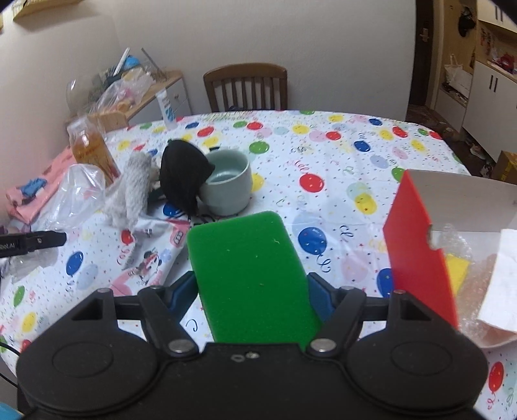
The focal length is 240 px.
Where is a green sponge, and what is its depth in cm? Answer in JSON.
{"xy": [250, 274], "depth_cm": 13.0}
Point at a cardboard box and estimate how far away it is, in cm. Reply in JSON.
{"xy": [429, 200], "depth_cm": 25.5}
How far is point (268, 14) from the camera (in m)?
0.83
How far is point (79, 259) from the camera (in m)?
0.34
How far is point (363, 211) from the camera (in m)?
0.34
